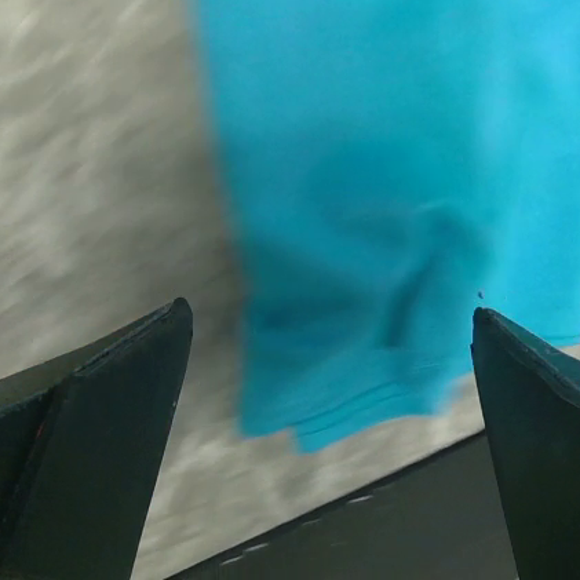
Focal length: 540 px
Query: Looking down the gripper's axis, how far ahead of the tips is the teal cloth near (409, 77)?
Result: 4.4in
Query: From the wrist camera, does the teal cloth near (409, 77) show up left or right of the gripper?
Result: right
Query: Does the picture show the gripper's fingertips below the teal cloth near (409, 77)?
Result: yes
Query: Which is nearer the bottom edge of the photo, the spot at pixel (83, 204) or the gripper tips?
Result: the gripper tips
